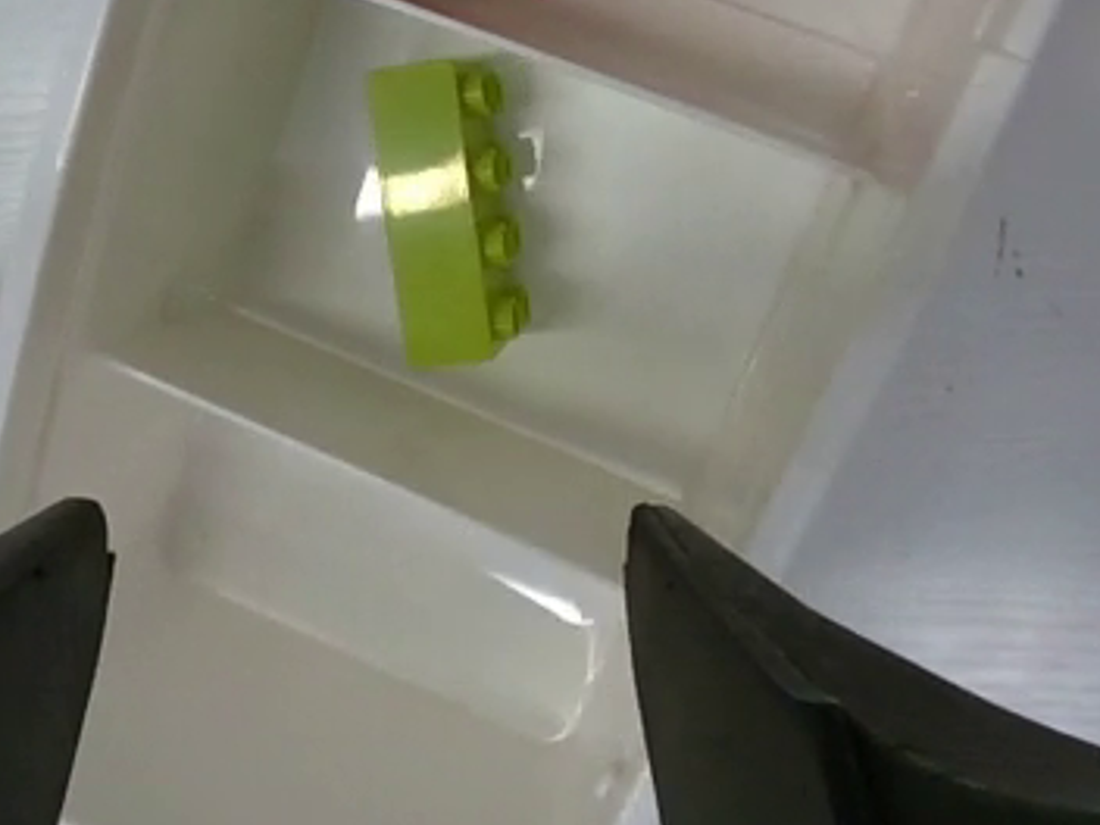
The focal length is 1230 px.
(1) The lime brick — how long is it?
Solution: 6.4 centimeters or so.
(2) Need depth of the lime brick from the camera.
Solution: It's roughly 25.6 centimeters from the lens.
